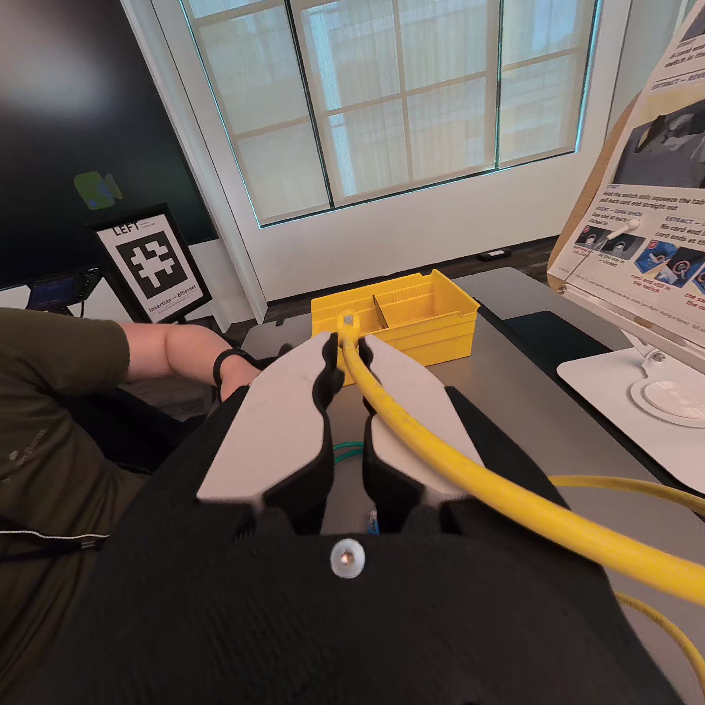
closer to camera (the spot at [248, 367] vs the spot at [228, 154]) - The spot at [248, 367].
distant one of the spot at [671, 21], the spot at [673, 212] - The spot at [671, 21].
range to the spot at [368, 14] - 2.16 m.
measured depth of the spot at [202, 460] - 0.07 m.
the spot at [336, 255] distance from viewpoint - 2.93 m.
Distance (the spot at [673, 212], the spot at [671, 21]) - 3.25 m.
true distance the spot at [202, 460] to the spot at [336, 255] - 3.03 m.
